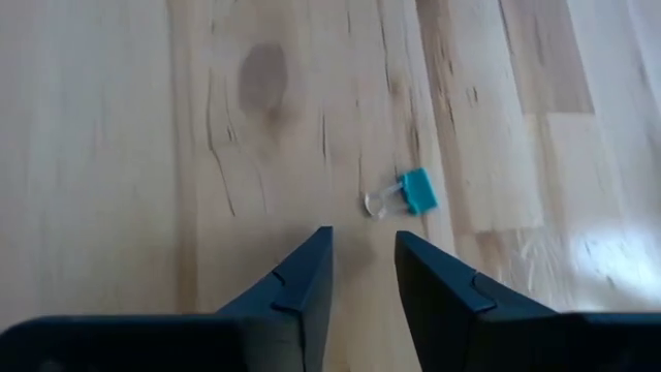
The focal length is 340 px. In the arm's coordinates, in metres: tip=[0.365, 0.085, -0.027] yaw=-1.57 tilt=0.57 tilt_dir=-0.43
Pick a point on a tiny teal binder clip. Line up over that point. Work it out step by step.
Tiny teal binder clip: at (414, 185)
Where the gripper would land: (363, 242)
Gap right in the image: about 0.018 m
Gap up in the image: about 0.020 m
Image right, in the arm's axes = (cos(yaw), sin(yaw)) = (cos(-1.57), sin(-1.57)) = (0.001, -1.000)
Image up, in the arm's axes = (-sin(yaw), cos(yaw)) = (1.000, 0.001)
Move = gap right * image right + gap up * image up = 0.018 * (0.001, -1.000) + 0.020 * (1.000, 0.001) = (0.020, -0.018) m
New position = tip + move = (0.365, 0.085) + (0.020, -0.018) = (0.385, 0.067) m
Length of the move = sqrt(0.020^2 + (-0.018)^2) = 0.027 m
Lined up before the move (within 0.02 m)? 0.027 >= 0.02, so no
